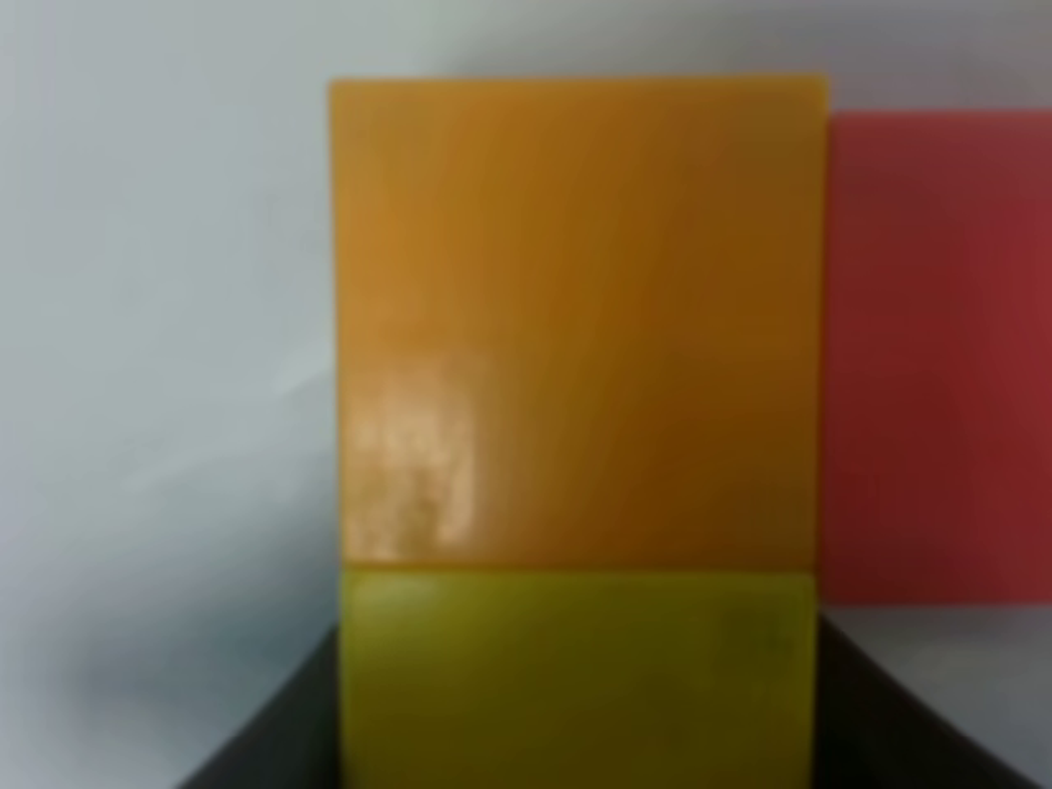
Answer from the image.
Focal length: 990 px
Query: how wide the orange block @ (576, 329) is? Roughly is fine. Write numbers in words.
Result: two inches
Query: What's the camera's distance to the orange block @ (576, 329)? Roughly is fine. Write numbers in words.
Result: four inches
Query: Please report the distance between the lens and the yellow block @ (576, 674). Roughly is fine. Write numbers in words.
Result: four inches
